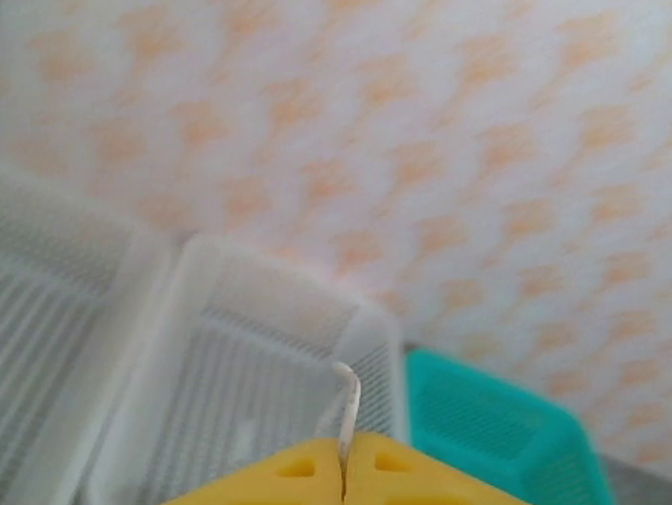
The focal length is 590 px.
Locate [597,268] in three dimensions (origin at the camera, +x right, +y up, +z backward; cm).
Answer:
(30.5, -1.9, -68.4)

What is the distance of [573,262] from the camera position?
2.234ft

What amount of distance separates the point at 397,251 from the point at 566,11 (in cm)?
29.8

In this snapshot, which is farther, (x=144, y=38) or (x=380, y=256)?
(x=380, y=256)

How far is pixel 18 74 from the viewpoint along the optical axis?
567 millimetres

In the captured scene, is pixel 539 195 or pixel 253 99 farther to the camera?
pixel 539 195

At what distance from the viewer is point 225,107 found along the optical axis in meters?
0.58

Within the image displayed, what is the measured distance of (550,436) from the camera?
736 millimetres

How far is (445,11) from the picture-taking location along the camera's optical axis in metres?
0.52

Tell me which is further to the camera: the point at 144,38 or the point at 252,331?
the point at 252,331

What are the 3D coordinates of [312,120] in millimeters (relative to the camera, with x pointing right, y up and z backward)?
(-24, 131, -586)

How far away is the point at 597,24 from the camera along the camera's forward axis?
52.1 centimetres

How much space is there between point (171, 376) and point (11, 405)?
0.496ft

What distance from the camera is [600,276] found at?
0.69 meters

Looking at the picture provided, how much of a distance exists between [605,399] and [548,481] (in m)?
0.17

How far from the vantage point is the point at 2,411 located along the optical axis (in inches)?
20.07

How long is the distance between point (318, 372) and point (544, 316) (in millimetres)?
288
